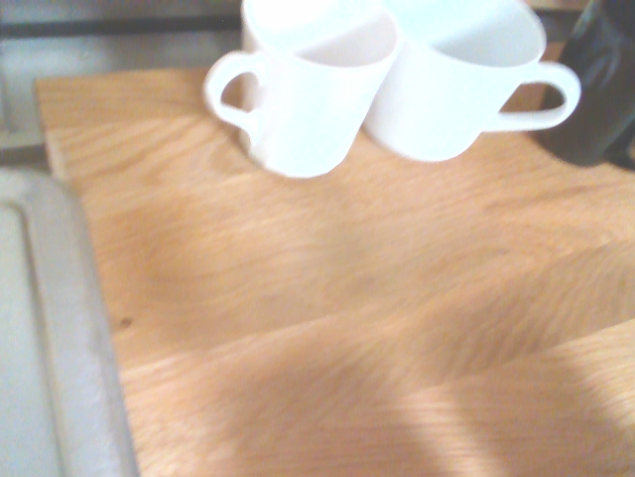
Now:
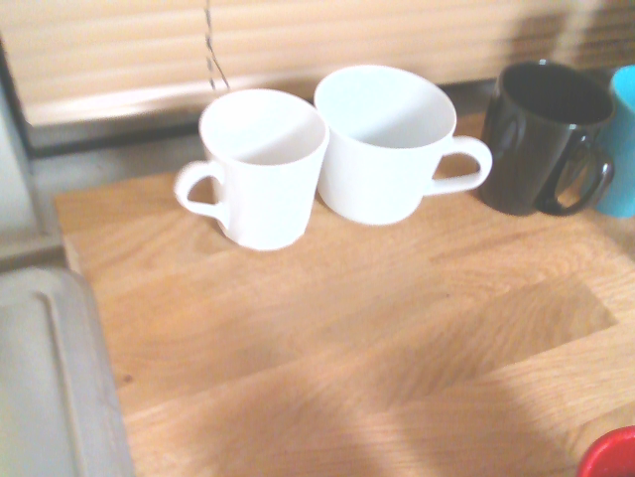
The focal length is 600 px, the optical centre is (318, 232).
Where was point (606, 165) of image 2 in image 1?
out of view
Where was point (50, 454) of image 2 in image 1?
[24, 413]
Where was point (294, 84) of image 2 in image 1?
out of view
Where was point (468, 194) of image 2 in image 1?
[528, 135]
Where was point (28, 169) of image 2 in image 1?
out of view
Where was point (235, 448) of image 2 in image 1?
[261, 419]
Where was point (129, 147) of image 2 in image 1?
[119, 36]
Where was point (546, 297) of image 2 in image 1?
[612, 264]
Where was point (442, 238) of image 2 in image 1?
[497, 183]
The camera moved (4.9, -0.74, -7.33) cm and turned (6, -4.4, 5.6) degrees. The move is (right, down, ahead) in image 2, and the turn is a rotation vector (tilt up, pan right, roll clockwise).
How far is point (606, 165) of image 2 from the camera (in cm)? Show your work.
In image 1: out of view, so can't triangulate
Depth by eye ≈ 41.2 cm
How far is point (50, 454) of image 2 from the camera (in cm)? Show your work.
In image 1: (24, 413)
Lens distortion: small
Without the rotation = (24, 413) rotated by (-6, 4.4, -5.6) degrees = (91, 503)
Parallax in y = 503 - 454 = 49 px
Pixels from centre = 503 - 232 = 271 px
Depth = (focal length × move down - pixels from centre × move ahead) / parallax = (600 × (-0.74) - 271 × (-7.33)) / 49 = (-444 - (-1986.43)) / 49 = 1542.43 / 49 = 31.5 cm
